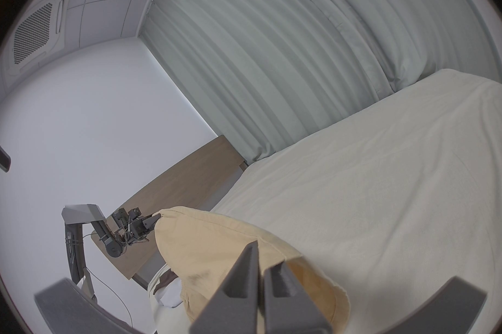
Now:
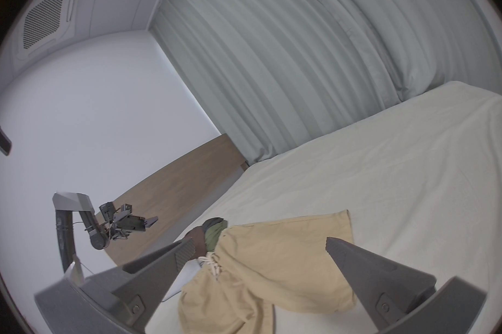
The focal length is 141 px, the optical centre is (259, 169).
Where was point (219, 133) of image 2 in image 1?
[216, 135]
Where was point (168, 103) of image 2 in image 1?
[162, 109]
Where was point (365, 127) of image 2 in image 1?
[360, 119]
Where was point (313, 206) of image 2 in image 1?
[316, 200]
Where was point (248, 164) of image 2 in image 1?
[247, 163]
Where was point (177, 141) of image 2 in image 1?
[175, 146]
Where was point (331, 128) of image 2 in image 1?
[327, 123]
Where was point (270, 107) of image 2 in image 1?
[265, 106]
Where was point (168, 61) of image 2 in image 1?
[159, 67]
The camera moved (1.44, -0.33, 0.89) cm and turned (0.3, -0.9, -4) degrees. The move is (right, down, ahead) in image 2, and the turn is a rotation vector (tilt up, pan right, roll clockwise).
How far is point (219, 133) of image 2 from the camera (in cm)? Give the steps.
Match in image 1: (216, 135)
Lens distortion: small
Without the rotation = (216, 135) rotated by (-0.3, 0.9, 4) degrees = (221, 133)
Parallax in x = 221 - 219 = 2 px, too small to triangulate
Estimated depth: about 155.1 cm
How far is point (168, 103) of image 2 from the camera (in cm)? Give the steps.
Match in image 1: (162, 109)
Lens distortion: too large to triangulate
Estimated depth: about 121.9 cm
